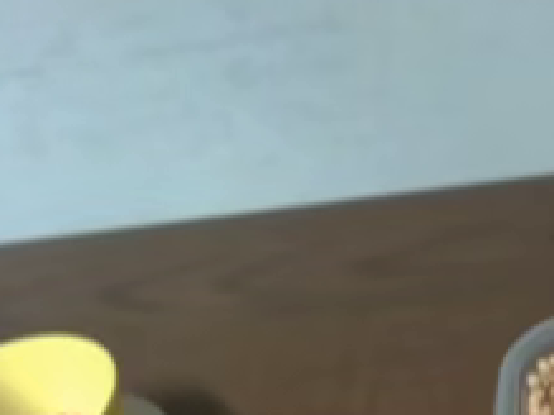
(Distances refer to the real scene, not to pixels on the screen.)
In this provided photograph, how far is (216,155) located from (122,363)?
0.645ft

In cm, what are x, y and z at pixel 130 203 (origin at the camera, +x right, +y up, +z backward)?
(-11.6, 0.1, -72.2)

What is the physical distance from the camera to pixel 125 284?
65.8 centimetres

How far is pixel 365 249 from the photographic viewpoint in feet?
1.978

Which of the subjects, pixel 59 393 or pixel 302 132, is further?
pixel 302 132

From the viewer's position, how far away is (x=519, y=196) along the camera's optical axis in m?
0.612

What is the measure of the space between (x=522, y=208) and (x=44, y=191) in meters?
0.392

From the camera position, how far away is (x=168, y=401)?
0.506m

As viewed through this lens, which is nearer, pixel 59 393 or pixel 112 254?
pixel 59 393

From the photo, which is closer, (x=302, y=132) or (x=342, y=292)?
(x=342, y=292)

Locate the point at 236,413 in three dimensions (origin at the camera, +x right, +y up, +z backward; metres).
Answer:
(-0.022, -0.118, -0.476)

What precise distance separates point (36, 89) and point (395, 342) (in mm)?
361

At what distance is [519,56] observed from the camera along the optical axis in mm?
595

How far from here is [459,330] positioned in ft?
1.592

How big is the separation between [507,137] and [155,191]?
289 mm

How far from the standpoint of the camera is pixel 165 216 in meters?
0.722

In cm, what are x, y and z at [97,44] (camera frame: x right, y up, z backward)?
(-12.6, 11.8, -66.3)

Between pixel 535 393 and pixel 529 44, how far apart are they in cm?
33.8

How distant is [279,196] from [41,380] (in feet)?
0.988

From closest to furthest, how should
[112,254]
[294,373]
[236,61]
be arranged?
[294,373]
[236,61]
[112,254]

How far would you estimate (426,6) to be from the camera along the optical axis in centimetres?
59.5

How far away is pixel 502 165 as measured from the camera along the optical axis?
63.8 centimetres

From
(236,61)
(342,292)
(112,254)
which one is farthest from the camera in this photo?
(112,254)
